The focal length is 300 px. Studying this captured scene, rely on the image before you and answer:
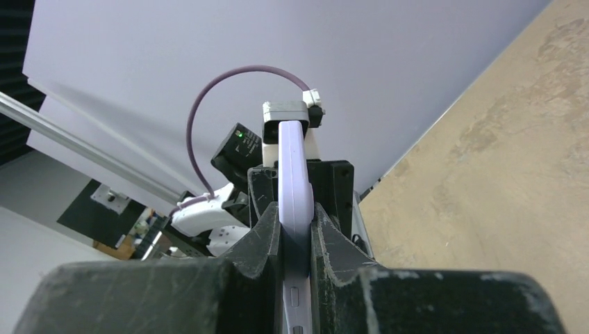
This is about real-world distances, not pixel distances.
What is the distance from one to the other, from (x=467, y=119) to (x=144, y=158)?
86.6cm

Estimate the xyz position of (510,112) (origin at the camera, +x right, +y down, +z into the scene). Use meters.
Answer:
(0.361, -0.101, 0.513)

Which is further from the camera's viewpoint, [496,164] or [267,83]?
[267,83]

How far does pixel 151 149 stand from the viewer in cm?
89.7

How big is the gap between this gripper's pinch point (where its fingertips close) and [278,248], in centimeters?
5.3

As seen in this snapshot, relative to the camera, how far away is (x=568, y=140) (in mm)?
401

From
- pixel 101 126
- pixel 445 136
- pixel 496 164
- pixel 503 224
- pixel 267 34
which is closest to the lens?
pixel 503 224

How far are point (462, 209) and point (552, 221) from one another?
13.5 cm

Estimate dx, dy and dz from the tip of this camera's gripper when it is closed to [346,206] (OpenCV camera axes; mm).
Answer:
(47, 8, 143)

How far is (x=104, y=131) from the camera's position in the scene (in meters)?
0.882

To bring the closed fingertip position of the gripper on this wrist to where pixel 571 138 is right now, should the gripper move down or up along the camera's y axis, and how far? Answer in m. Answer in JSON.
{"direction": "up", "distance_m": 0.069}

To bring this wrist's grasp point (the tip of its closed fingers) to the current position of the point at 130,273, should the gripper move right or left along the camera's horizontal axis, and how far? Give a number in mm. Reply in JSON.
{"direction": "left", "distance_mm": 17}

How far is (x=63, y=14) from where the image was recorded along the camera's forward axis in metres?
0.715

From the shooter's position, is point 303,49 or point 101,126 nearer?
point 303,49

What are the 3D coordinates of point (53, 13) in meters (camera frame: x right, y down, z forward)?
(-0.593, -0.379, 0.718)

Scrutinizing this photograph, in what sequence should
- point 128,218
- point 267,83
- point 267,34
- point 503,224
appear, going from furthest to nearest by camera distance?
1. point 128,218
2. point 267,83
3. point 267,34
4. point 503,224

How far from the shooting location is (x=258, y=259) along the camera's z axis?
8.2 centimetres

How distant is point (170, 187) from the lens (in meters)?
0.835

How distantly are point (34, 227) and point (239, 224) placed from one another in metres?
3.178

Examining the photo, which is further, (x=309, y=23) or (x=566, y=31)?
(x=309, y=23)

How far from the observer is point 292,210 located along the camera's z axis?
121mm

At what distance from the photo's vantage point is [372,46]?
2.216 feet

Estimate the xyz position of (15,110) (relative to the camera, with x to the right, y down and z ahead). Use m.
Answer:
(-0.680, -0.144, 0.713)

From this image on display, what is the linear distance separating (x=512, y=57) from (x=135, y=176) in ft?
2.993

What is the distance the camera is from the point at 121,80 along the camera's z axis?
0.788 metres

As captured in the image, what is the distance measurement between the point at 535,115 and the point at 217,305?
58.4 centimetres

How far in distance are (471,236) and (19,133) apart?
4129 mm
